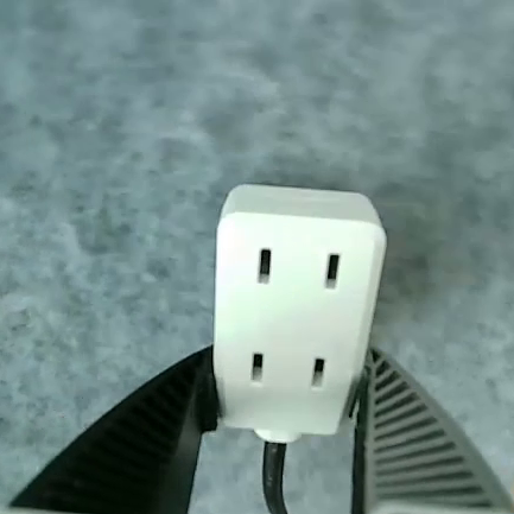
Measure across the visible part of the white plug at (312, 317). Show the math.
Physical size ≈ 3.2 cm
Endpoints: (215, 309), (371, 322)
Size in the image = √((371 − 215)² + (322 − 309)²) = 157 px
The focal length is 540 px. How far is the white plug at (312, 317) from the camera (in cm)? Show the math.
Distance = focal length × physical size / size in the image = 540 × 3.2 / 157 = 11.0 cm
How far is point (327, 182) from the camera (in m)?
0.115
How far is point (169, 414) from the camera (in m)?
0.104
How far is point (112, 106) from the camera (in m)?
0.100
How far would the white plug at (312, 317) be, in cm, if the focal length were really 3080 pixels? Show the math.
Distance = focal length × physical size / size in the image = 3080 × 3.2 / 157 = 62.8 cm
